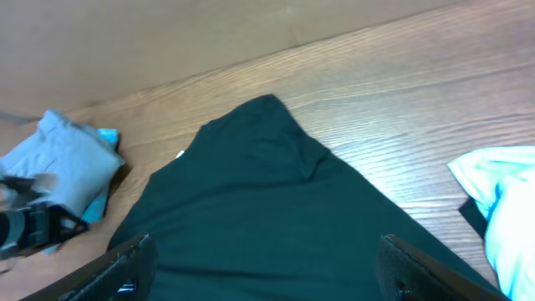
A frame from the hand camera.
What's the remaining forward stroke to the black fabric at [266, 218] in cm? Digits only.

34.1

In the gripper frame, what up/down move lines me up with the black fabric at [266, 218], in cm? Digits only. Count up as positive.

-26.1

